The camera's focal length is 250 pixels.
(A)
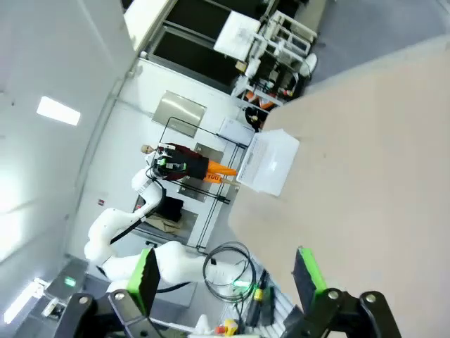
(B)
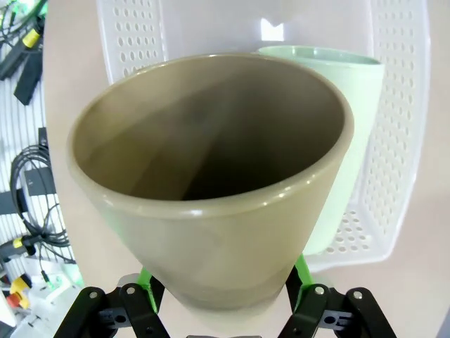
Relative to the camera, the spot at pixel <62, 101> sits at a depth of 0.3 m.
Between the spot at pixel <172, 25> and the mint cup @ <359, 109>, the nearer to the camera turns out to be the mint cup @ <359, 109>.
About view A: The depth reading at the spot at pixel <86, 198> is 4.0 m.
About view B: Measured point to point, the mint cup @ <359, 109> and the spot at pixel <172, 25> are 0.2 m apart.
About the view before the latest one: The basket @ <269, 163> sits 0.9 m from the camera.
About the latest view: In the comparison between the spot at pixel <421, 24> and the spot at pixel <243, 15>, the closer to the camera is the spot at pixel <421, 24>.
